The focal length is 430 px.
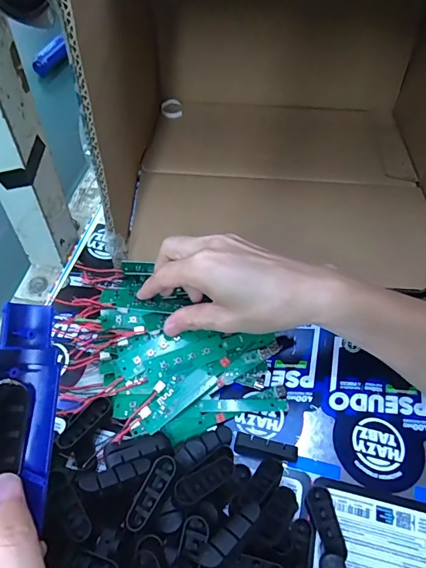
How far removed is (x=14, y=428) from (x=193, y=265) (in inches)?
6.11

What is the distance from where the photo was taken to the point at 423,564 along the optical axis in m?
0.296

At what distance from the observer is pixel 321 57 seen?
57.0 centimetres

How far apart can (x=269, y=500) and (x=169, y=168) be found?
0.395 metres

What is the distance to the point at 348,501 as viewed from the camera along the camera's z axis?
0.317 metres

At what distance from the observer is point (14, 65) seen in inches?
12.14

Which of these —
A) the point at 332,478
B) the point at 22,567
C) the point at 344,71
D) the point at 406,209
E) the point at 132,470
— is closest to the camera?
the point at 22,567

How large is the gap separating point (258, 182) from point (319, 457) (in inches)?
12.79

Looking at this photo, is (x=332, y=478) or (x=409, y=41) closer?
(x=332, y=478)

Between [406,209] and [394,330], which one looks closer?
[394,330]

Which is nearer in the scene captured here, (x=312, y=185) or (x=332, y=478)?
(x=332, y=478)

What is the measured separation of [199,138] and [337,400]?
395mm

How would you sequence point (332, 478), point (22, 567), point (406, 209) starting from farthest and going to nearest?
point (406, 209) → point (332, 478) → point (22, 567)

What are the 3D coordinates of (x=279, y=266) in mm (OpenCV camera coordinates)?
(49, -13, 314)

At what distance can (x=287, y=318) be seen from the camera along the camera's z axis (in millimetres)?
308

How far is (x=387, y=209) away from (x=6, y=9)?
0.425m

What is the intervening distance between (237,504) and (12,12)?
32.7cm

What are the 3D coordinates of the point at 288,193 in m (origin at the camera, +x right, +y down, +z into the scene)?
(0.092, -0.110, 0.522)

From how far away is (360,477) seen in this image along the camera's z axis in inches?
12.89

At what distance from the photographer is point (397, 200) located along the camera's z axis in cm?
51.4

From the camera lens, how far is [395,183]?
0.528 meters

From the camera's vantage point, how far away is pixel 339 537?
296 millimetres

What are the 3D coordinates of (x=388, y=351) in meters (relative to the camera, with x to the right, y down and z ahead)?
(0.135, 0.052, 0.331)
